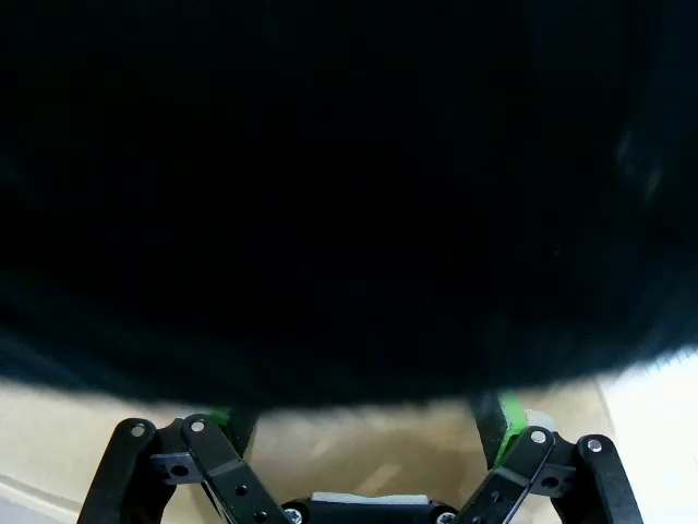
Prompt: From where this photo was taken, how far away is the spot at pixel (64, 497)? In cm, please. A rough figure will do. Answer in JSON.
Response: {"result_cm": 18}

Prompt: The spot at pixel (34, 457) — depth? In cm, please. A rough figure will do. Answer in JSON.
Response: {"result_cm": 19}

